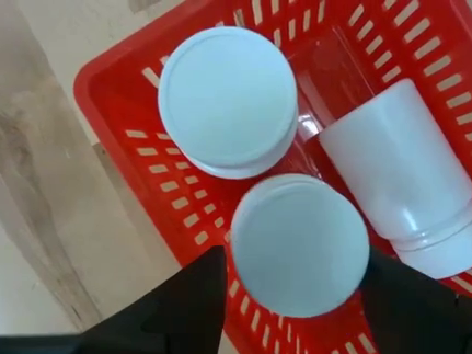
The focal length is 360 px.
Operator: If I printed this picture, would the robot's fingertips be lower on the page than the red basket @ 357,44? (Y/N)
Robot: Y
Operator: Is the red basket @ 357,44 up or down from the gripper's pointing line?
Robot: up
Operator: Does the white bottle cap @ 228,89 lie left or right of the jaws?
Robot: left
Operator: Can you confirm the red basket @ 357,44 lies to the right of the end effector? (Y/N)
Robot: Y
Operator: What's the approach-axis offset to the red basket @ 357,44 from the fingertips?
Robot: about 0.073 meters
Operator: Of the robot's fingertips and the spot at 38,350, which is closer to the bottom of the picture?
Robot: the spot at 38,350
